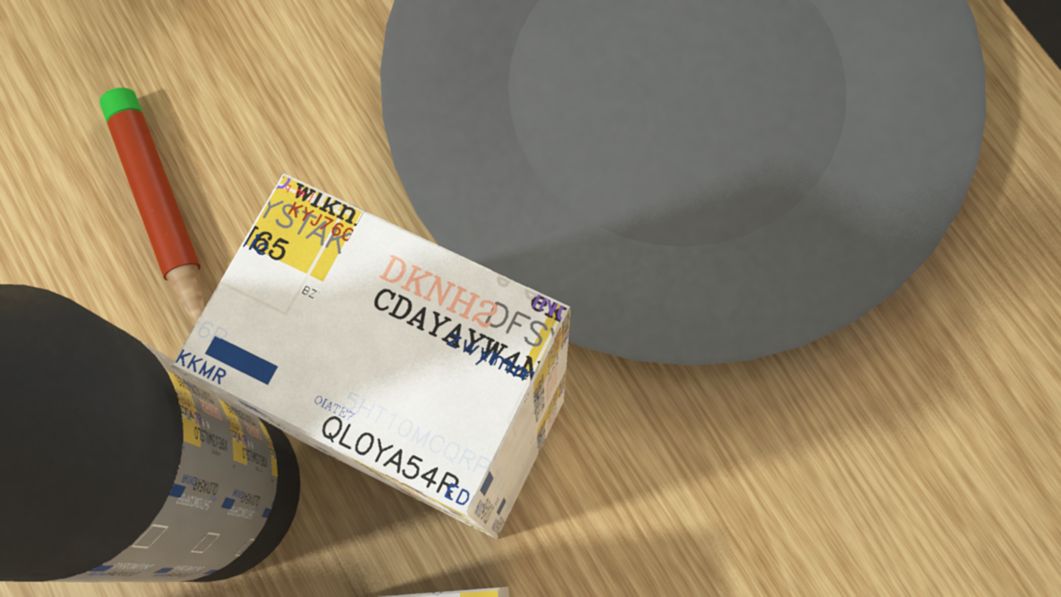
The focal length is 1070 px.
Q1. Compare the depth of the box at x=385, y=353 and the marker at x=154, y=197; which is closer to the camera?
Options: the box | the marker
A1. the box

Q2. In terms of distance from the camera, does the surface at x=177, y=497 exceed the surface at x=327, y=538?
Options: Yes | No
A2. No

Q3. How far back from the lens is the surface at x=225, y=529?
Options: 1143mm | 648mm | 368mm
A3. 368mm

Q4. Along the viewing direction, how far away is the surface at x=702, y=185?
Options: 259mm | 480mm
A4. 480mm

Q5. how far is it the surface at x=403, y=345 to the marker at x=154, y=197
Options: 222mm | 102mm
A5. 222mm

Q6. Find the real distance, not the image one, between the box at x=385, y=353 and the surface at x=327, y=538.
Options: 310mm | 177mm
A6. 177mm

Q7. Who's closer to the camera, the surface at x=403, y=345 or the surface at x=389, y=132?
Options: the surface at x=389, y=132 | the surface at x=403, y=345
A7. the surface at x=403, y=345

